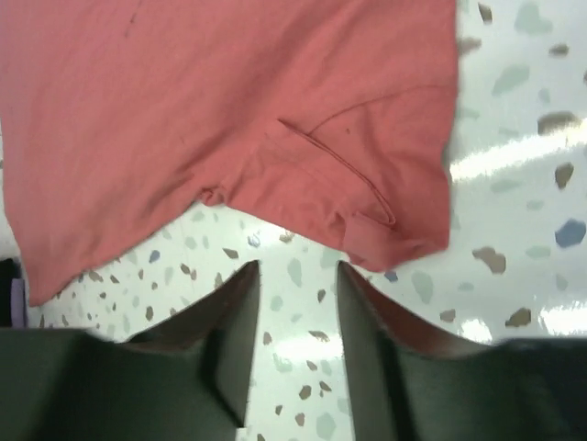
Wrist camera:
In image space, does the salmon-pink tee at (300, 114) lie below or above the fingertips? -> In the photo, the salmon-pink tee at (300, 114) is above the fingertips.
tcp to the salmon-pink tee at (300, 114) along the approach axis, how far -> For the fingertips to be even with the salmon-pink tee at (300, 114), the arm must advance 0.161 metres.
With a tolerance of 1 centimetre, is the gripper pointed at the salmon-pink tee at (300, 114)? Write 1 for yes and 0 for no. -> 0
